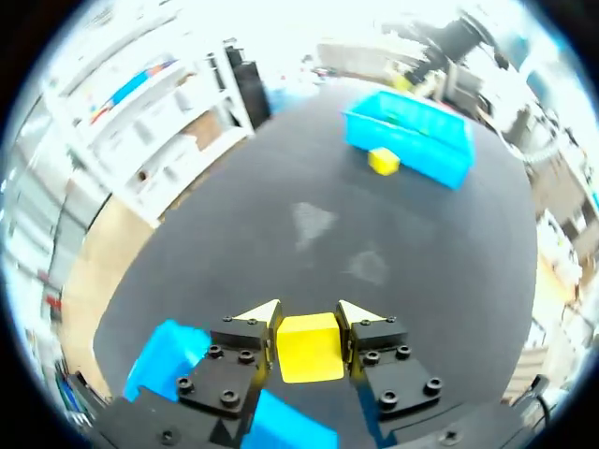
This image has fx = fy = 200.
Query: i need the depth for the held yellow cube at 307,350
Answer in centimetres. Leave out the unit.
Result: 9
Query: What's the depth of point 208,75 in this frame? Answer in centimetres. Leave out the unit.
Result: 92
